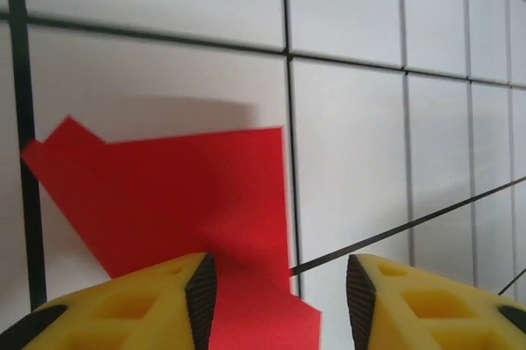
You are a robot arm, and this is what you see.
To center on the red paper at pixel (175, 185), the arm must translate left.
Aiming the end effector at the red paper at pixel (175, 185) requires, in the camera image, a move up.
The range from the camera to the red paper at pixel (175, 185) is 10.7 centimeters.
